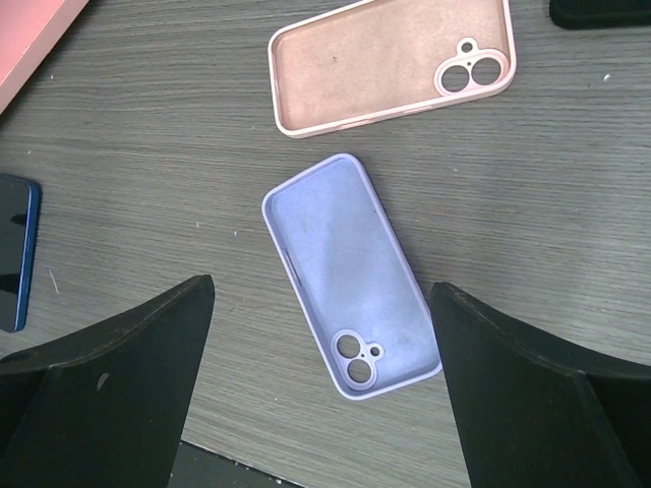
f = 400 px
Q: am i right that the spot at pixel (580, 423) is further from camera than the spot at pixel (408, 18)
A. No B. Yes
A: A
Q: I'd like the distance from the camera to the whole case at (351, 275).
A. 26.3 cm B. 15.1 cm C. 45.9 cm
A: A
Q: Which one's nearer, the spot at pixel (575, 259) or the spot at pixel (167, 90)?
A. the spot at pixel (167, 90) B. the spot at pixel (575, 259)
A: B
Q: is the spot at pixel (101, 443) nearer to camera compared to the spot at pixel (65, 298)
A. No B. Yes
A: B
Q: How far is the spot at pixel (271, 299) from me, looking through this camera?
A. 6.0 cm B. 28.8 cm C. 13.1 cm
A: B
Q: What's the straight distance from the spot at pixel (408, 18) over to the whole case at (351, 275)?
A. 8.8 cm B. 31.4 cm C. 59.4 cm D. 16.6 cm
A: D
